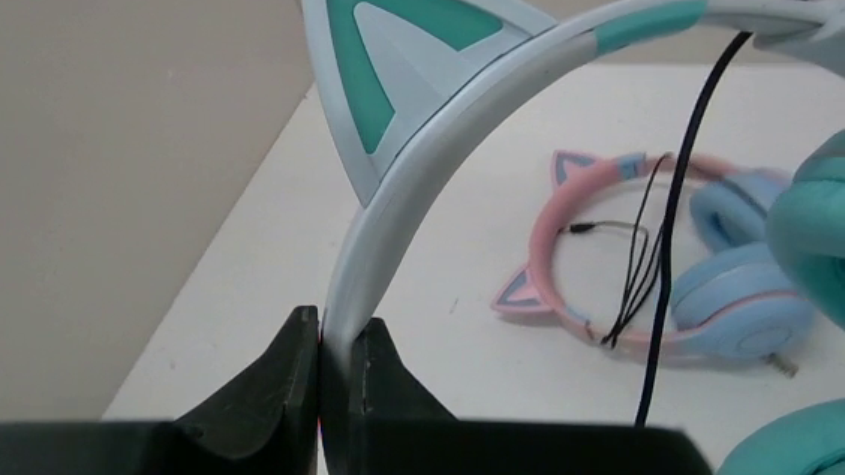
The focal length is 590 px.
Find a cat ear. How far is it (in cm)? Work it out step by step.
Pixel: (517, 298)
Edge pixels: (496, 310), (535, 289)
Apparent size = sqrt((535 - 496)^2 + (310 - 289)^2) = 44 px
Real size: about 3.6 cm
Distance from the camera = focal length * real size / apparent size = 590 * 3.6 / 44 = 48.3 cm
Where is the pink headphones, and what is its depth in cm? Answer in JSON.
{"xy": [736, 306], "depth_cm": 37.0}
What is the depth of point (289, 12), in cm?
72.6
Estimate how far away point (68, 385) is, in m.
0.547
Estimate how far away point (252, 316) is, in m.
0.588
